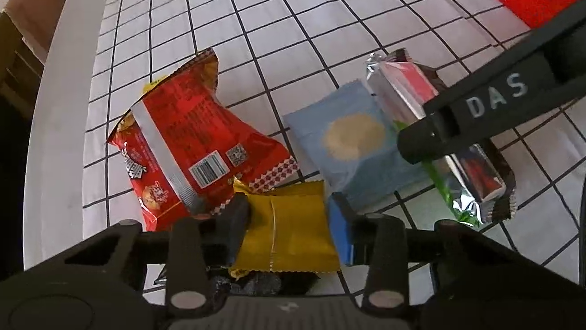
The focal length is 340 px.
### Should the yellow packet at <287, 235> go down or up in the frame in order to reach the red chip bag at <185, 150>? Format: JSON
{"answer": "up"}

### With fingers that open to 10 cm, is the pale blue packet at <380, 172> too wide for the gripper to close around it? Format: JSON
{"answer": false}

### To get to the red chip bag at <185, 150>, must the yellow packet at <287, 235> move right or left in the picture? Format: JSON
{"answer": "left"}

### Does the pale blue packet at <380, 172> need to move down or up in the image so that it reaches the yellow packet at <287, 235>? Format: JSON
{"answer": "down"}

